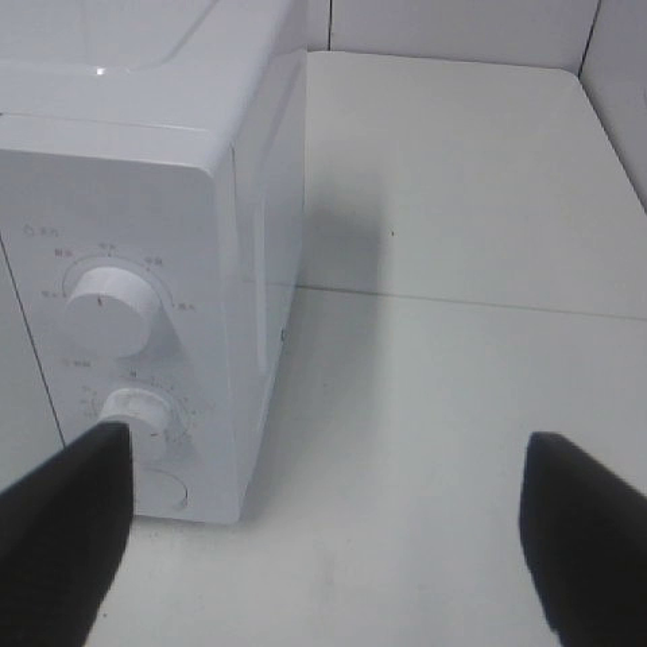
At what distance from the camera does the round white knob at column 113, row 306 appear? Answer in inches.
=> 11 inches
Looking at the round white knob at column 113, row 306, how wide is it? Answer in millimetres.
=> 35 millimetres
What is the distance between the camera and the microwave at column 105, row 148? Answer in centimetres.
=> 26 centimetres
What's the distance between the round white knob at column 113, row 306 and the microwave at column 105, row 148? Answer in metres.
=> 0.06 metres
